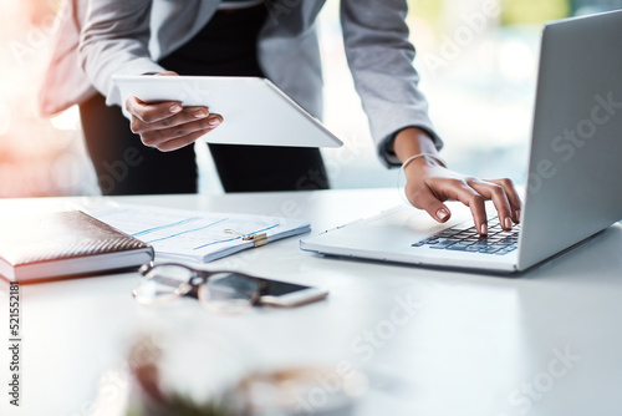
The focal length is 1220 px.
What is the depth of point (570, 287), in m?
1.20
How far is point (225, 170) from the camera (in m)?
1.96
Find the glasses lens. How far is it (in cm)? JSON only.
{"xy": [229, 293], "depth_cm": 111.3}
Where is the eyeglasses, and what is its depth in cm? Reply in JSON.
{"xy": [199, 287], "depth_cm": 114.2}
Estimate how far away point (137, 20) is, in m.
1.78
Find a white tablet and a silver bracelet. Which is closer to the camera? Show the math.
White tablet: pixel (236, 107), depth ≈ 138.3 cm
Silver bracelet: pixel (409, 161), depth ≈ 154.0 cm
Compare the depths: 138.3 < 154.0
Answer: white tablet
